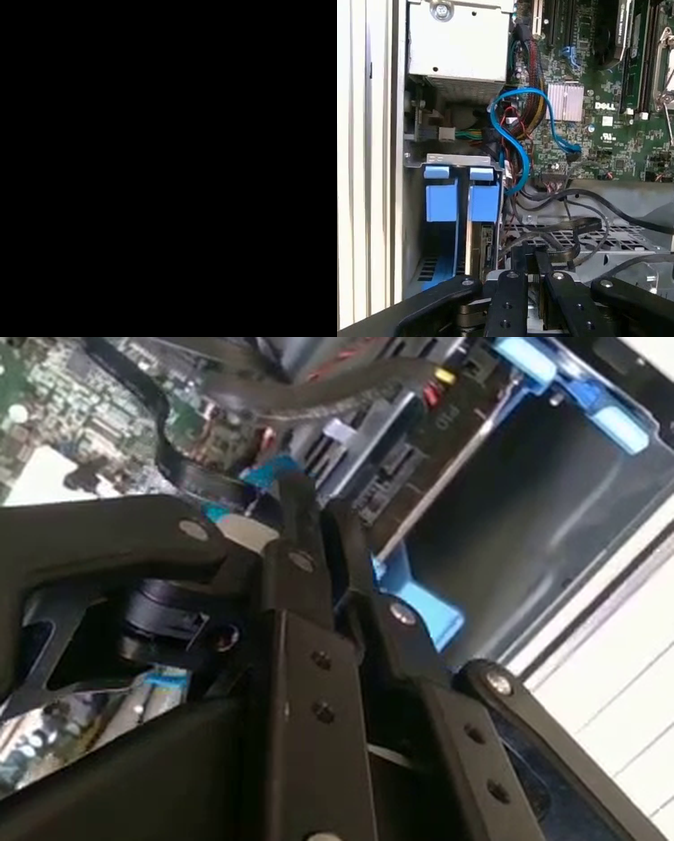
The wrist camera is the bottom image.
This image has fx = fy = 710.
Tell me how far it is between the surface at 615,682 and the surface at 557,758.
a. 32.4 centimetres
b. 21.2 centimetres
c. 13.9 centimetres
Answer: a
For this image, determine the depth of the surface at 106,348.
a. 21.4 centimetres
b. 30.7 centimetres
Answer: b
Looking at this photo, is the surface at 626,780 farther from the camera than the surface at 348,487?
a. No
b. Yes
Answer: b
Give an estimate of the distance between the surface at 348,487 and the surface at 189,517.
a. 9.9 centimetres
b. 17.9 centimetres
Answer: a
Give me the range from the camera to the surface at 557,758.
a. 5.7 centimetres
b. 10.9 centimetres
Answer: b
Please identify which of the surface at 189,517 and the surface at 615,682 is nearest the camera.
a. the surface at 189,517
b. the surface at 615,682
Answer: a
What distance separates the surface at 649,755 from the camera?
a. 42.9 centimetres
b. 79.5 centimetres
c. 23.2 centimetres
Answer: a
If you measured straight from the surface at 626,780 to the surface at 106,348 with a ruler, what would you get?
a. 82.4 centimetres
b. 37.6 centimetres
Answer: b
